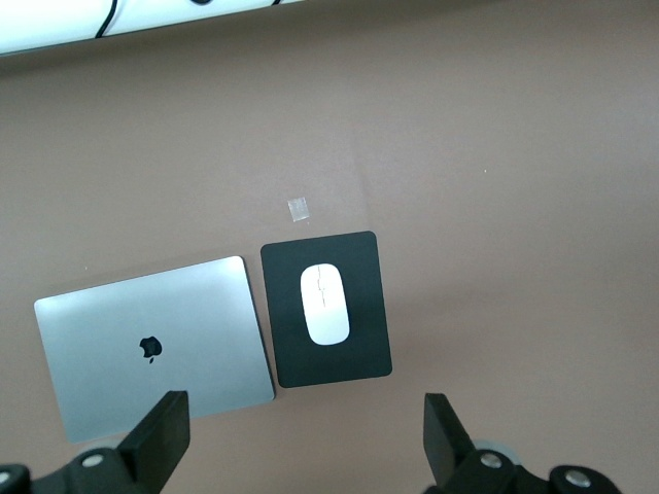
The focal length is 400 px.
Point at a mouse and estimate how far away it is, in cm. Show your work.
Position in the image: (326, 305)
Edge pixels: (317, 265), (332, 345)
Apparent size = √((332 - 317)² + (345 - 265)²) = 81 px
Real size ≈ 11.2 cm
Depth = focal length × real size / apparent size = 400 × 11.2 / 81 = 55.3 cm
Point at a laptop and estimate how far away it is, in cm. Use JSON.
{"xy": [155, 346], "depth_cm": 55.7}
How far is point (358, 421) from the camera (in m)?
0.572
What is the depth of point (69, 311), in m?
0.555
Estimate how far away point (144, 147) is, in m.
0.557
